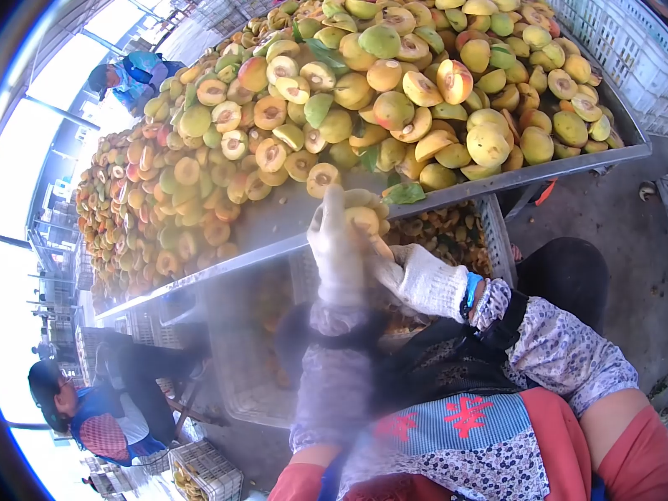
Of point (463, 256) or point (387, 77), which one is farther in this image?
point (463, 256)

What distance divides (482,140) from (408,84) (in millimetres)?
119

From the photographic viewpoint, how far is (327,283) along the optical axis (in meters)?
0.288

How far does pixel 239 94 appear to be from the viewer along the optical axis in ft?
1.309

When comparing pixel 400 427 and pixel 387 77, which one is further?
pixel 387 77

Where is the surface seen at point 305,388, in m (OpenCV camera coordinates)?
(-0.040, 0.172, 0.288)

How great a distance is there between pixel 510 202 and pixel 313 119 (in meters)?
0.551

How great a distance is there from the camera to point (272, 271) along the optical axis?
82.4cm

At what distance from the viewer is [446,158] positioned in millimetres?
313

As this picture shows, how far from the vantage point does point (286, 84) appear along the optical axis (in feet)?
1.076

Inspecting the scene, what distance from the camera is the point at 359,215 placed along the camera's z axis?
0.975ft

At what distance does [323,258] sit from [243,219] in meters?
0.288

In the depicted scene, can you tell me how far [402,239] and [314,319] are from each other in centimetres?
42.0

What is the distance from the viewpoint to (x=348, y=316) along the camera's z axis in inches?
11.23

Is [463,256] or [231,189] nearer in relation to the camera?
[231,189]

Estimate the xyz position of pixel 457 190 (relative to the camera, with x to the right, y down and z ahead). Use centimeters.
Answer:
(15.7, -7.9, 29.7)

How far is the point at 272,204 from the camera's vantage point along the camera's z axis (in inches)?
19.03

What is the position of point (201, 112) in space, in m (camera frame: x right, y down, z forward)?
(-0.243, -0.244, 0.366)

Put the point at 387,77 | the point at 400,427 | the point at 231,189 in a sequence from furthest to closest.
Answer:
1. the point at 231,189
2. the point at 387,77
3. the point at 400,427

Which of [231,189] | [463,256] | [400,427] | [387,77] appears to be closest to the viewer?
[400,427]

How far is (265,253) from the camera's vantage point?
15.95 inches

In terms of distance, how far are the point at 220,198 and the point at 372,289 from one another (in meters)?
0.369

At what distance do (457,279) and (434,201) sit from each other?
0.120 m
